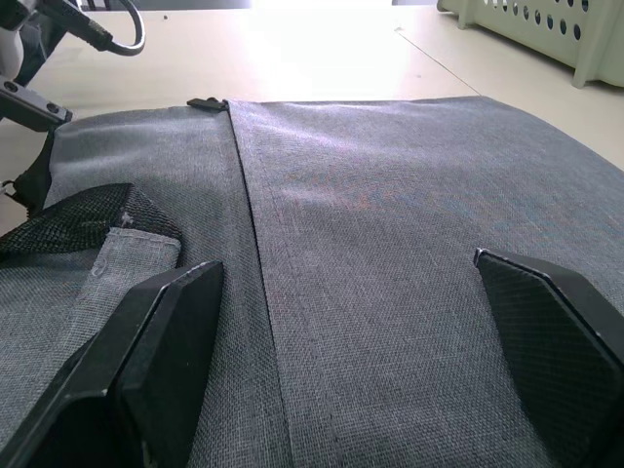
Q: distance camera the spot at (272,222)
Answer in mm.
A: 121 millimetres
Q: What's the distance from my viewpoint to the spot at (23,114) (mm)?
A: 200 millimetres
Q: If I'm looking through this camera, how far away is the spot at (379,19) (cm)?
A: 48.6 centimetres
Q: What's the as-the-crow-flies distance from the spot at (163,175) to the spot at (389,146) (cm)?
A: 9.6 centimetres
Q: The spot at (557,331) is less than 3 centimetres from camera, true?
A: No
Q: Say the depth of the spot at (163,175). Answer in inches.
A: 5.5 inches
